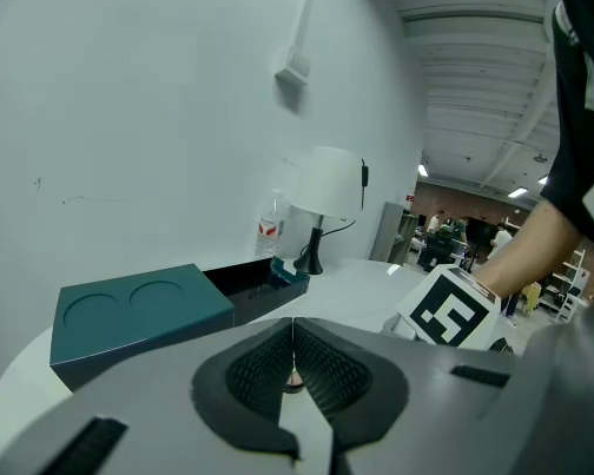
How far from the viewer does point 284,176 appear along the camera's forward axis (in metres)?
0.498

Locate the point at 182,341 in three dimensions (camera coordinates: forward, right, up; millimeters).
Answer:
(180, -142, -131)

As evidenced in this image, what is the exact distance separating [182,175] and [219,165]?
0.281ft

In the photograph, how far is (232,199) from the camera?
413mm

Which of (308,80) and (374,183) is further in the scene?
(374,183)

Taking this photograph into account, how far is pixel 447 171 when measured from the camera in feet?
11.931

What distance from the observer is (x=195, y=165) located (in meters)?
0.325

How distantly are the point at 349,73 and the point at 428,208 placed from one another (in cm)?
493.3

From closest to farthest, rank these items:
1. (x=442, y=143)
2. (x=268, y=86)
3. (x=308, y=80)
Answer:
(x=268, y=86)
(x=308, y=80)
(x=442, y=143)

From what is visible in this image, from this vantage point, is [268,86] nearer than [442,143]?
Yes

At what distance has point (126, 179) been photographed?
242 millimetres

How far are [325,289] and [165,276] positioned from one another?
376mm

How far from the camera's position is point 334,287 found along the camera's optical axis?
0.490 m

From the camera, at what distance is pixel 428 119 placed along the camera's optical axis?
2.050 metres

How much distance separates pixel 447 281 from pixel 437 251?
334.4cm

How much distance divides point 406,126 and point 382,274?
1.159 metres

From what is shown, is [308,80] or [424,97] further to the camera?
[424,97]

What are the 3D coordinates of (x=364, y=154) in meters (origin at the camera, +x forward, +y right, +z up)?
(0.775, 0.324, 0.390)

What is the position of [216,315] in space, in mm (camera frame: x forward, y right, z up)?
(217, -108, -106)

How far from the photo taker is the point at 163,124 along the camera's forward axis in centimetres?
25.2

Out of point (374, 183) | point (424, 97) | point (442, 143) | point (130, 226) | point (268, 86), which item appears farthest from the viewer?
point (442, 143)

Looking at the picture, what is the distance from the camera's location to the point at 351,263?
0.702 metres

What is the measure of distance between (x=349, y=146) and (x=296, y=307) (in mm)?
638
